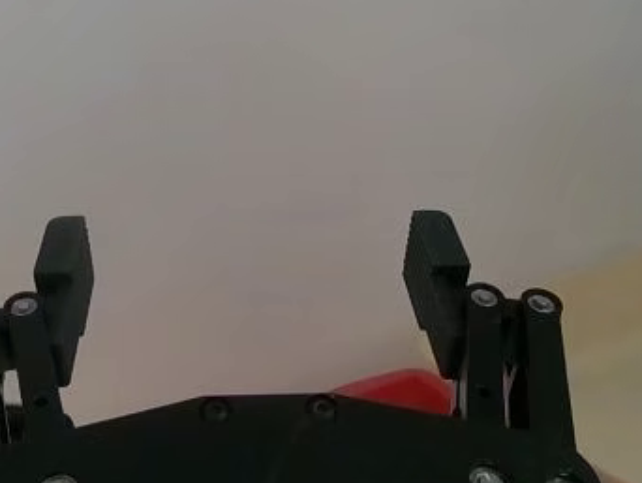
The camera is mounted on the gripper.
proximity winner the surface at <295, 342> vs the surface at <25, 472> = The surface at <25, 472>.
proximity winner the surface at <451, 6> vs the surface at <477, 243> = The surface at <451, 6>.
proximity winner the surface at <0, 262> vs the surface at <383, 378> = The surface at <0, 262>.
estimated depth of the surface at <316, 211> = 553mm.
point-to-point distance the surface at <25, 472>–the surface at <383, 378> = 493mm.
